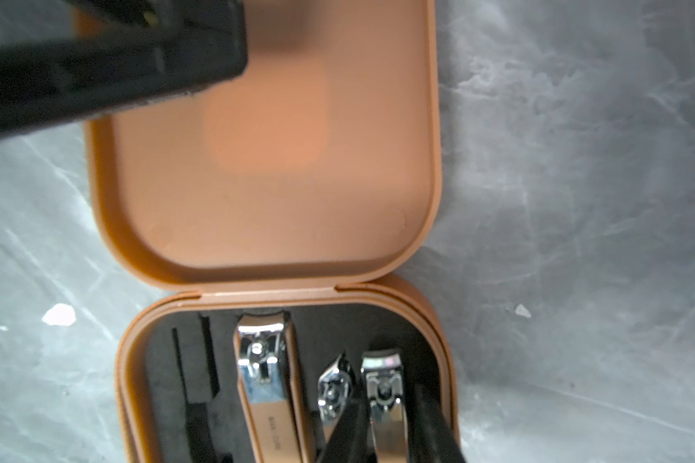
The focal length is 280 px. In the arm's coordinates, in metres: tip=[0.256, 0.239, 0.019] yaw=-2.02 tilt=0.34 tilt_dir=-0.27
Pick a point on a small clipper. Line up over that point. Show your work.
Small clipper: at (386, 429)
Going straight down, the gripper lands at: (379, 402)
Offset right in the picture ~ 0.003 m
Offset up in the picture ~ -0.003 m
Picture right, in the arm's axes = (cos(yaw), sin(yaw)) = (cos(-2.02), sin(-2.02)) = (-0.434, -0.901)
Picture up, in the arm's axes = (-sin(yaw), cos(yaw)) = (0.901, -0.434)
Move = offset right * picture right + offset up * picture up = 0.003 * (-0.434, -0.901) + (-0.003) * (0.901, -0.434) = (-0.004, -0.001) m
Goal = tip + move = (0.256, 0.239) + (-0.004, -0.001) = (0.252, 0.238) m
Distance to move = sqrt((-0.004)**2 + (-0.001)**2) = 0.004 m
Lined up before moving (within 0.02 m)? 0.004 < 0.02, so yes
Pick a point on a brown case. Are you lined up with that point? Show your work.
Brown case: at (274, 207)
Going straight down, the gripper lands at: (379, 402)
Offset right in the picture ~ -0.036 m
Offset up in the picture ~ 0.061 m
Picture right, in the arm's axes = (cos(yaw), sin(yaw)) = (cos(-2.02), sin(-2.02)) = (-0.434, -0.901)
Picture up, in the arm's axes = (-sin(yaw), cos(yaw)) = (0.901, -0.434)
Move = offset right * picture right + offset up * picture up = -0.036 * (-0.434, -0.901) + 0.061 * (0.901, -0.434) = (0.071, 0.006) m
Goal = tip + move = (0.256, 0.239) + (0.071, 0.006) = (0.327, 0.245) m
Distance to move = sqrt(0.071**2 + 0.006**2) = 0.071 m
Lined up (within 0.02 m)? 0.071 >= 0.02, so no
